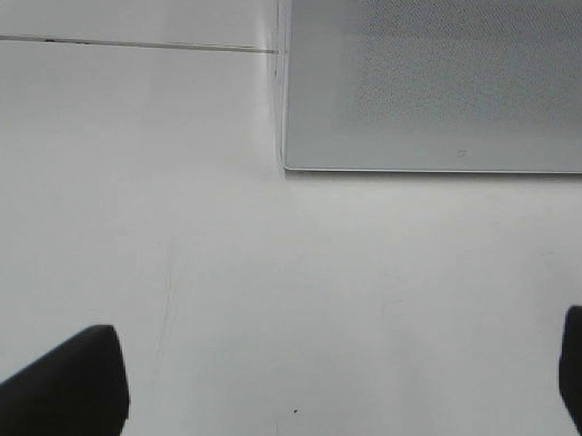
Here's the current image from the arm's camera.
Shift needed to aim at the microwave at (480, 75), excluding any forward motion (cm)? Answer: right 12, up 2
Tell me how much farther the gripper must advance to line up with the microwave. (in cm) Digits only. Answer: 38
